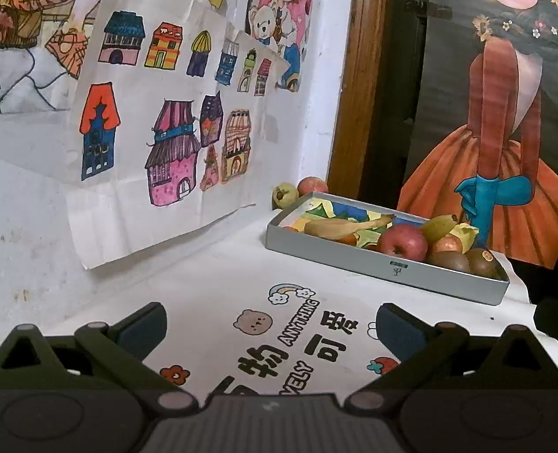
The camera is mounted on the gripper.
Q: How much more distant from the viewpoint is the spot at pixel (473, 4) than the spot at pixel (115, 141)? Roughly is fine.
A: The depth offset of the spot at pixel (473, 4) relative to the spot at pixel (115, 141) is 41 cm.
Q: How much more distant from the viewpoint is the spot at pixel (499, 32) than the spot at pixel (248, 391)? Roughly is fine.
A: The depth offset of the spot at pixel (499, 32) relative to the spot at pixel (248, 391) is 45 cm.
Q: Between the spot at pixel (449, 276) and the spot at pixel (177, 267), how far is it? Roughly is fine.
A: The real-world distance between the spot at pixel (177, 267) and the spot at pixel (449, 276) is approximately 34 cm.
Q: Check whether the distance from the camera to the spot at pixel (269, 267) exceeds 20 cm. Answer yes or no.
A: yes
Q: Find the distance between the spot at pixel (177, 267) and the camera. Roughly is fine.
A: The spot at pixel (177, 267) has a depth from the camera of 37 cm.
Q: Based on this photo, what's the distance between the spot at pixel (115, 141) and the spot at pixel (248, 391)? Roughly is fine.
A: A straight line from the spot at pixel (115, 141) to the spot at pixel (248, 391) would be 24 cm long.
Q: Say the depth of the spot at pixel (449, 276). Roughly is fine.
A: The spot at pixel (449, 276) lies at roughly 39 cm from the camera.
